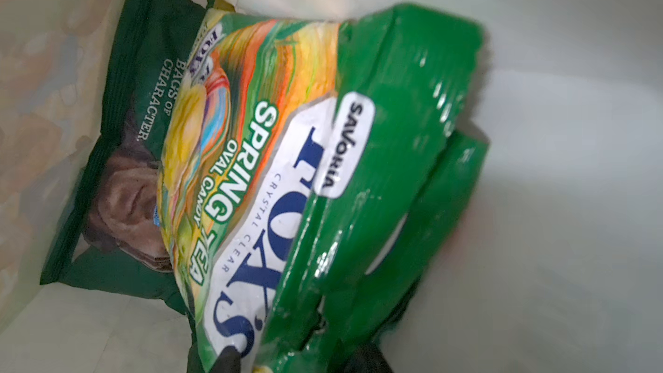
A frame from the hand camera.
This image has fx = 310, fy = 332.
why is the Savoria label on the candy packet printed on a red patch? It isn't red, the Savoria label is on a white patch.
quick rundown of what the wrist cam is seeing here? A shiny Fox's Crystal Clear candy packet, mostly green with a colorful swirled front, lies tilted in the middle. Behind it on the left is a dark green packet with a face printed on it. Pale, whitish surfaces surround them, with a mottled beige patch at the left and small dark tips at the bottom edge.
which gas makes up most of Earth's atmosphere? Nitrogen makes up most of it, at about 78 percent.
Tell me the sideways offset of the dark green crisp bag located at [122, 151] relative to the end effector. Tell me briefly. Around 0.110 meters to the left.
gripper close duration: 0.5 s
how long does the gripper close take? 0.5 s
